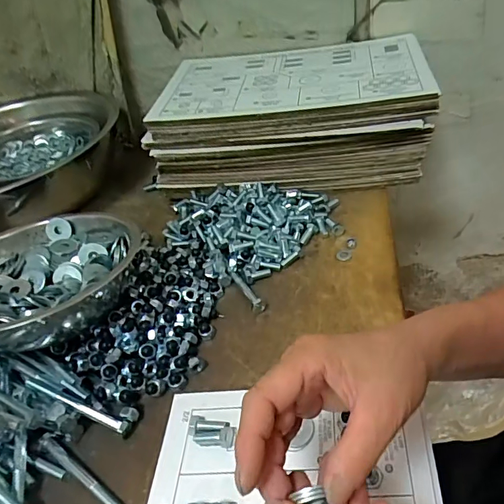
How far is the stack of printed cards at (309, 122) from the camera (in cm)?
66.3
